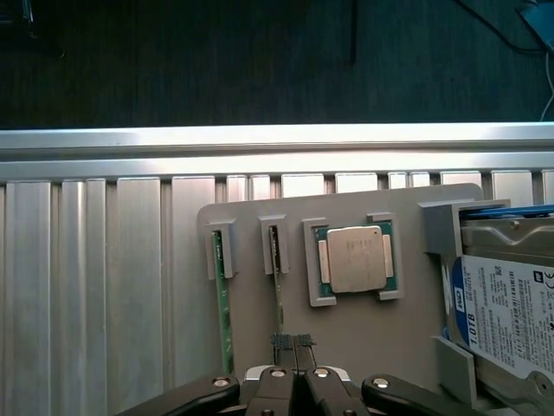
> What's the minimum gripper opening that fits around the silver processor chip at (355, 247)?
about 3.8 centimeters
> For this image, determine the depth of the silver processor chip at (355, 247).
about 22.9 centimeters
